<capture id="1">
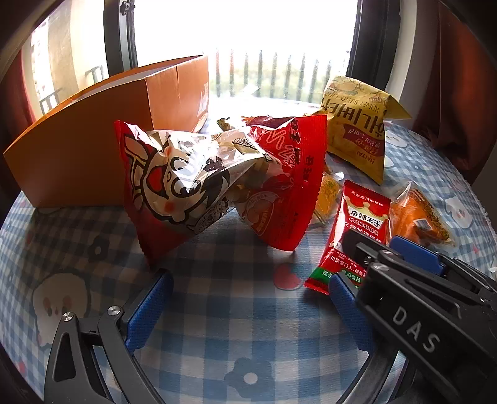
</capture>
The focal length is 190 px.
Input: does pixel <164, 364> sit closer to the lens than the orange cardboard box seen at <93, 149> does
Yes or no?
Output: Yes
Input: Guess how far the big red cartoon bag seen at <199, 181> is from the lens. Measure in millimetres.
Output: Approx. 98 mm
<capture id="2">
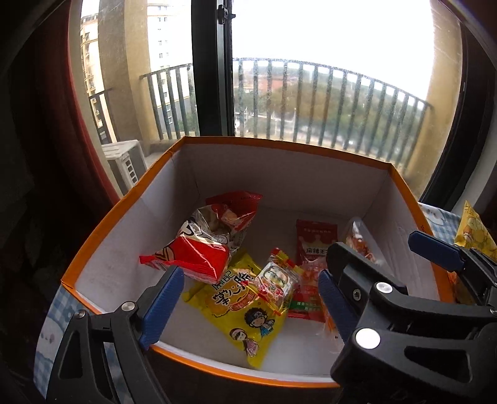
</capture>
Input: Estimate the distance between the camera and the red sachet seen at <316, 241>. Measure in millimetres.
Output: Approx. 236 mm
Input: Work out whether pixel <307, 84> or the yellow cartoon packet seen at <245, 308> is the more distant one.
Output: Pixel <307, 84>
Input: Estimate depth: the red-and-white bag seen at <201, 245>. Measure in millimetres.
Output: Approx. 161 mm
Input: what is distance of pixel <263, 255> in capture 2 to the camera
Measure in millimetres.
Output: Approx. 234 mm
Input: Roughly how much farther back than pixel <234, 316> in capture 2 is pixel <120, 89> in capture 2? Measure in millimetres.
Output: Approx. 1255 mm
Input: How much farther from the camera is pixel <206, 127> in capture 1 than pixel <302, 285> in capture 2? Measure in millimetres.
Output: 78 mm
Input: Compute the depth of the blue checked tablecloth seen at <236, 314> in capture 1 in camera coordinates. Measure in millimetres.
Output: Approx. 109 mm
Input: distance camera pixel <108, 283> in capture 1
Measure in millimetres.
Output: Approx. 111 mm
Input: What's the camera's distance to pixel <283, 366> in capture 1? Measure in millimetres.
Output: Approx. 89 mm
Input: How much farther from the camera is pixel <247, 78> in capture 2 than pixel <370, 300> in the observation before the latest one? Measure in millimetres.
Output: 354 mm
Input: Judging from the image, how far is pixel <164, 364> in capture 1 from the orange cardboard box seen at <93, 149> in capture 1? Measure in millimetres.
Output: Approx. 164 mm
